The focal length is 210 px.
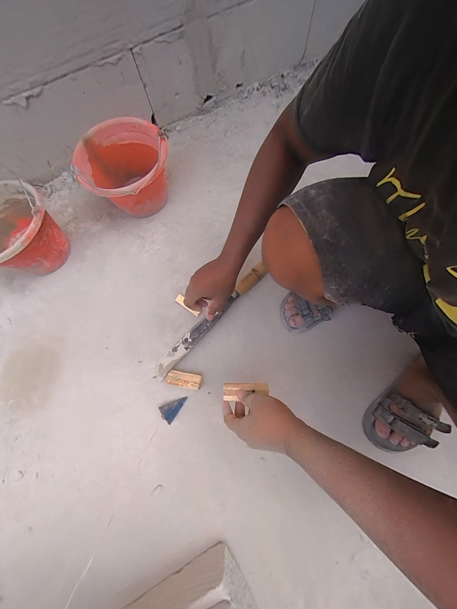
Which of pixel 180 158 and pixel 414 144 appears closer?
pixel 414 144

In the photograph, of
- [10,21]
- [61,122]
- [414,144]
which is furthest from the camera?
[61,122]

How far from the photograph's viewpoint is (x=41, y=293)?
618mm

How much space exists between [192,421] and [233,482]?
160 millimetres

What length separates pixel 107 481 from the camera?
0.483 meters

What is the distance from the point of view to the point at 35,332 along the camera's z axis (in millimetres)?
584

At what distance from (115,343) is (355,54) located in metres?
0.656

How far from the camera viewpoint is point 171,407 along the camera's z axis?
1.624 ft

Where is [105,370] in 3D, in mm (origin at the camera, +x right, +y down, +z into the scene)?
(-320, 172, 547)

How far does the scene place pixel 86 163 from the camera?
1.852ft

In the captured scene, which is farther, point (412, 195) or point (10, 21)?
point (10, 21)

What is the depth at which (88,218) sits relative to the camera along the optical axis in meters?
0.693

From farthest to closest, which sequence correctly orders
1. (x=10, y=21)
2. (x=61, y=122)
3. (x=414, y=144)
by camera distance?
(x=61, y=122)
(x=10, y=21)
(x=414, y=144)

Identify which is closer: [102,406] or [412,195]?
[412,195]

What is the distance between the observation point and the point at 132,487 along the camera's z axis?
0.477 metres

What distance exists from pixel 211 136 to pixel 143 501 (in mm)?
1061

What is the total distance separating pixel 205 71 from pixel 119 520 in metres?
1.212

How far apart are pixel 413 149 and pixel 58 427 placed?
31.02 inches

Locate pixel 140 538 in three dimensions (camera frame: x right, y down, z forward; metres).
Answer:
(-0.188, 0.500, 0.447)

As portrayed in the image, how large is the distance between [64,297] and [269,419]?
2.143 ft

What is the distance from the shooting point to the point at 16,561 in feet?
1.457

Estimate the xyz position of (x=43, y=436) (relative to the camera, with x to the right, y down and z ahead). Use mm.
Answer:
(-449, 321, 509)

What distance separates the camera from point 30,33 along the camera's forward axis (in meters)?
0.444
